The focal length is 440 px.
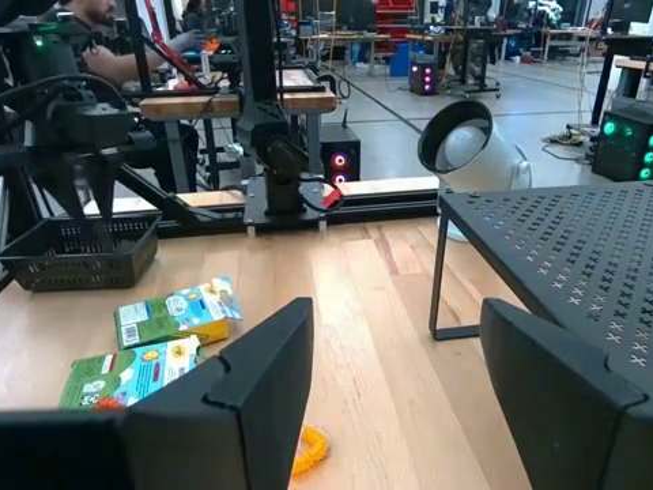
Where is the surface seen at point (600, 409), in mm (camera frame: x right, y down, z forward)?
(39, 24, 60)

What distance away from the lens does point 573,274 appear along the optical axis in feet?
0.81

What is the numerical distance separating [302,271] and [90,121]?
0.28 metres

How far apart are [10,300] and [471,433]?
0.53m

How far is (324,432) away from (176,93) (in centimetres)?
177.5

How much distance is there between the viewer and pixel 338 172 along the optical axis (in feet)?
8.31

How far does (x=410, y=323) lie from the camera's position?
46.2 centimetres

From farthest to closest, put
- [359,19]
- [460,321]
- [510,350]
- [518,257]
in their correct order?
[359,19]
[460,321]
[518,257]
[510,350]

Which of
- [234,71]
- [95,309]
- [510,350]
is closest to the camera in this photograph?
[510,350]

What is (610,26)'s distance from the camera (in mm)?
3149

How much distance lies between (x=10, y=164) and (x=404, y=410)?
446mm

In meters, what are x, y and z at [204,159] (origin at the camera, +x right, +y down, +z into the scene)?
(-0.794, -0.560, 2.974)

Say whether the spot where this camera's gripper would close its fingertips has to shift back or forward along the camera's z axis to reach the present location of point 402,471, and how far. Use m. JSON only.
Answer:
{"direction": "forward", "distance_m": 0.205}

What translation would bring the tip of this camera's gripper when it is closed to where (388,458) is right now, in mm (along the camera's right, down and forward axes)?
(27, 139, 215)

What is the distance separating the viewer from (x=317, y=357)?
42.5 cm

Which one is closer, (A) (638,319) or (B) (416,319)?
(A) (638,319)

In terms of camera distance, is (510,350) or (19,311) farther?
(19,311)

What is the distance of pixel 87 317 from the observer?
50.0cm

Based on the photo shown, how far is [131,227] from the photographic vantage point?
2.090 feet

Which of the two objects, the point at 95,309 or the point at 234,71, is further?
the point at 234,71

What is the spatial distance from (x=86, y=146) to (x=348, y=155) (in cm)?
209.0

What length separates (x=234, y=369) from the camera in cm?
6.9

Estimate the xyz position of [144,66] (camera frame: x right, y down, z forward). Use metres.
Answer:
(-0.744, -0.738, 1.871)

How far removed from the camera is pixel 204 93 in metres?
1.83

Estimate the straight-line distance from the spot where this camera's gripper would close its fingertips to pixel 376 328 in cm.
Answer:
35.9

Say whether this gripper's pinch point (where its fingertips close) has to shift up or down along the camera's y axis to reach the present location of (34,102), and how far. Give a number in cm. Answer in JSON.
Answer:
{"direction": "up", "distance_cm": 15.9}

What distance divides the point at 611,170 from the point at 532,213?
3.36 metres
